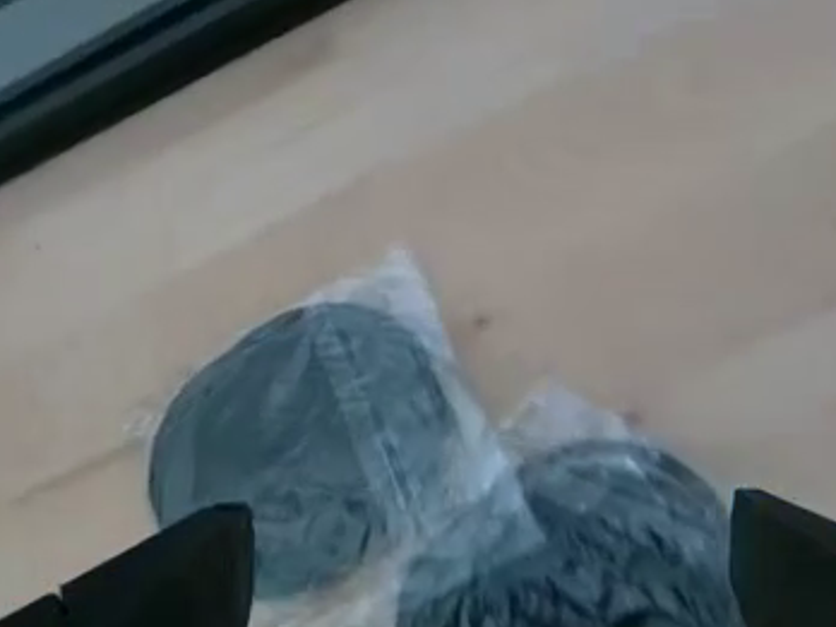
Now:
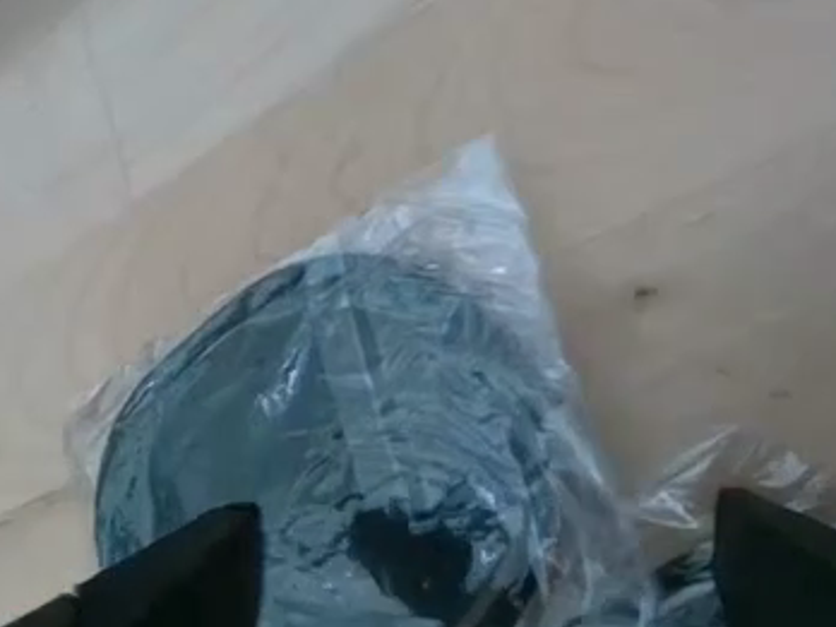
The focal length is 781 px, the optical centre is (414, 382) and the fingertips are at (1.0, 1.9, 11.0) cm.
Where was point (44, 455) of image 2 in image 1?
[96, 434]
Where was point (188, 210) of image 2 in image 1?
[222, 278]
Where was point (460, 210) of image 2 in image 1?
[390, 279]
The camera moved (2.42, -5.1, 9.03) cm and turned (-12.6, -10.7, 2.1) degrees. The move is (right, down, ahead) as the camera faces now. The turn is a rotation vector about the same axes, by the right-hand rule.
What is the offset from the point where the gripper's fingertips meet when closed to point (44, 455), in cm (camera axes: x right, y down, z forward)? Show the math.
Match in image 1: (96, 434)
Lens distortion: small
With the camera's turn undone = (96, 434) rotated by (12.6, 10.7, -2.1) degrees = (253, 271)
Disparity in x = 253 - 44 = 209 px
Pixels from centre = 253 - 414 = -161 px
Depth = (focal length × move right - pixels from centre × move ahead) / disparity = (781 × 2.42 - (-161) × 9.03) / 209 = (1890.02 - (-1453.83)) / 209 = 3343.85 / 209 = 16.0 cm
Right of the camera = (x - centre x) × depth / focal length = (44 - 414) × 16.0 / 781 = -7.6 cm
Down from the camera = (y - centre y) × depth / focal length = (455 - 382) × 16.0 / 781 = 1.5 cm
Offset = (right, down, depth) - fingertips = (-7.6, 1.5, 16.0) - (1.0, 1.9, 11.0) = (-8.6, -0.4, 5.0) cm
Between the fingers? no
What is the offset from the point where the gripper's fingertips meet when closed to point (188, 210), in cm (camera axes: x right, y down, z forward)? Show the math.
Match in image 1: (222, 278)
Lens distortion: small
With the camera's turn undone = (222, 278) rotated by (12.6, 10.7, -2.1) degrees = (359, 105)
Disparity in x = 359 - 188 = 171 px
Pixels from centre = 359 - 414 = -55 px
Depth = (focal length × move right - pixels from centre × move ahead) / disparity = (781 × 2.42 - (-55) × 9.03) / 171 = (1890.02 - (-496.65)) / 171 = 2386.67 / 171 = 14.0 cm
Right of the camera = (x - centre x) × depth / focal length = (188 - 414) × 14.0 / 781 = -4.1 cm
Down from the camera = (y - centre y) × depth / focal length = (210 - 382) × 14.0 / 781 = -3.1 cm
Offset = (right, down, depth) - fingertips = (-4.1, -3.1, 14.0) - (1.0, 1.9, 11.0) = (-5.1, -5.0, 3.0) cm
Between the fingers? no
